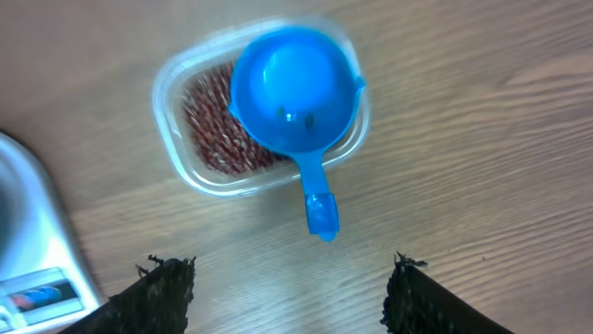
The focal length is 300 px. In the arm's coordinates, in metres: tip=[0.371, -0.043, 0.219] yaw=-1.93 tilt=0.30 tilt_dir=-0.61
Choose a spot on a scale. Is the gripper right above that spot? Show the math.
Scale: pixel (50, 295)
Spot straight below the gripper: (280, 183)
Error right in the image ~ -0.229 m
Error up in the image ~ -0.124 m
Image right, in the arm's axes = (cos(yaw), sin(yaw)) = (cos(-1.93), sin(-1.93)) = (-0.352, -0.936)
Image up, in the arm's axes = (-sin(yaw), cos(yaw)) = (0.936, -0.352)
Move = error right * image right + error up * image up = -0.229 * (-0.352, -0.936) + (-0.124) * (0.936, -0.352) = (-0.035, 0.258) m
Goal = tip + move = (0.371, -0.043) + (-0.035, 0.258) = (0.336, 0.215) m
Distance to move = sqrt((-0.035)**2 + 0.258**2) = 0.260 m
Lined up (within 0.02 m)? 0.260 >= 0.02, so no
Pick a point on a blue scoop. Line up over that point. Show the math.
Blue scoop: pixel (306, 123)
Spot straight below the gripper: (280, 183)
Error right in the image ~ 0.019 m
Error up in the image ~ 0.047 m
Image right, in the arm's axes = (cos(yaw), sin(yaw)) = (cos(-1.93), sin(-1.93)) = (-0.352, -0.936)
Image up, in the arm's axes = (-sin(yaw), cos(yaw)) = (0.936, -0.352)
Move = error right * image right + error up * image up = 0.019 * (-0.352, -0.936) + 0.047 * (0.936, -0.352) = (0.037, -0.034) m
Goal = tip + move = (0.371, -0.043) + (0.037, -0.034) = (0.408, -0.077) m
Distance to move = sqrt(0.037**2 + (-0.034)**2) = 0.050 m
Lined up before moving (within 0.02 m)? 0.050 >= 0.02, so no
